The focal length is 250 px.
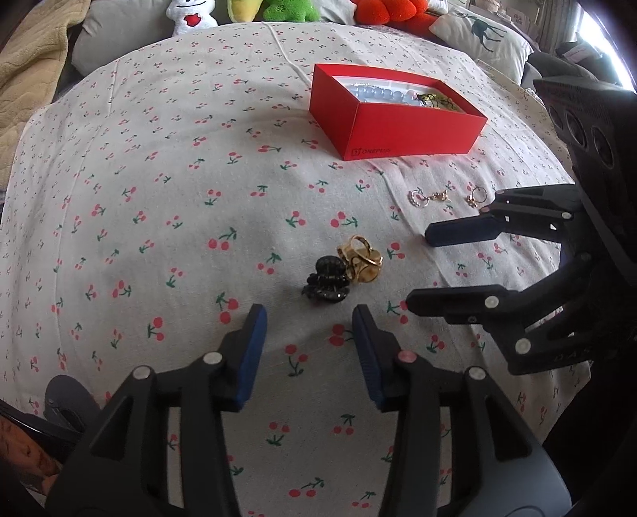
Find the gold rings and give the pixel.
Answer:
(360,257)

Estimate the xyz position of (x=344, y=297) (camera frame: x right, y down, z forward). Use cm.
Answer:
(1.9, 2.5, 12.6)

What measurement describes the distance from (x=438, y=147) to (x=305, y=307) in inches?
8.17

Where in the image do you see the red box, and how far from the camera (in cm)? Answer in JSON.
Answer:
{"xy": [398, 131], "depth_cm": 17.8}

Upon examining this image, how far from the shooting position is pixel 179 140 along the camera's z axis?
7.34 inches

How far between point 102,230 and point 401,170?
25.3 centimetres

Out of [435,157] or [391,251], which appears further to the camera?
[435,157]

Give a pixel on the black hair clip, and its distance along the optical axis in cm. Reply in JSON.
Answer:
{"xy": [326, 280], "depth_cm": 12.2}

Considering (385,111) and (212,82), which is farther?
(212,82)

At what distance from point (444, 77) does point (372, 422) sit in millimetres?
616

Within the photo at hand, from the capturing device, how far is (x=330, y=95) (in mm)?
179

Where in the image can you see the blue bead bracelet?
[382, 94]

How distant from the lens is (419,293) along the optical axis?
0.116 metres

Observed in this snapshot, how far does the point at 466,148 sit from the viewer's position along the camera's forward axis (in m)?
0.223

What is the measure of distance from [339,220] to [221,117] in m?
0.161

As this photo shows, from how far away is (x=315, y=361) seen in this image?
0.115 m

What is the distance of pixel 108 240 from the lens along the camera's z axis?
137 mm

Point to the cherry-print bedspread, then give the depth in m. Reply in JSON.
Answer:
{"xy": [159, 191], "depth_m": 0.157}

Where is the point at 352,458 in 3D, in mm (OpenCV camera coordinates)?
(22, 104, 87)

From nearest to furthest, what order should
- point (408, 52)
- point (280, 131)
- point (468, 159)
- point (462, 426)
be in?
point (462, 426), point (280, 131), point (468, 159), point (408, 52)

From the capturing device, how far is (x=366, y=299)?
13.3 centimetres

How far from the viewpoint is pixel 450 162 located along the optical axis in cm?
20.9
